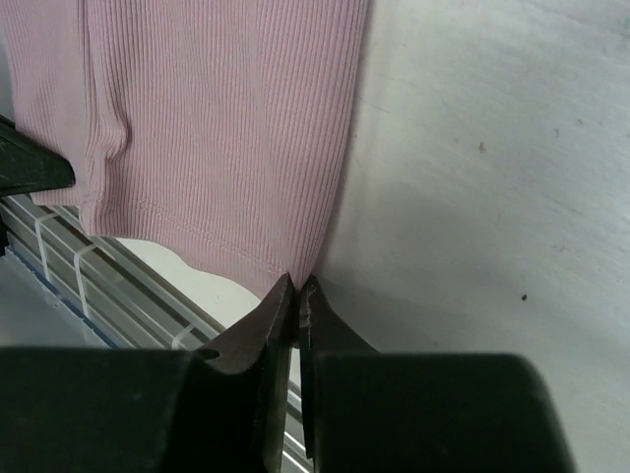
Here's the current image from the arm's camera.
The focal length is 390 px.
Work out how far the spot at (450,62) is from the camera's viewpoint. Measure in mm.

I'd estimate 94 mm.

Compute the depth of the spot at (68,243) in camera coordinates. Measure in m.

Close to 0.272 m.

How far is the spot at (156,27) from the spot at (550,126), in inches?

Around 5.2 in, point to point.

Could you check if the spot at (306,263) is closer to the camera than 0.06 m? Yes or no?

No

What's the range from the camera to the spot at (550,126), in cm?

8.8 cm or so.

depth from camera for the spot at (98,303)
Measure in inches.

I'd say 11.1 in.

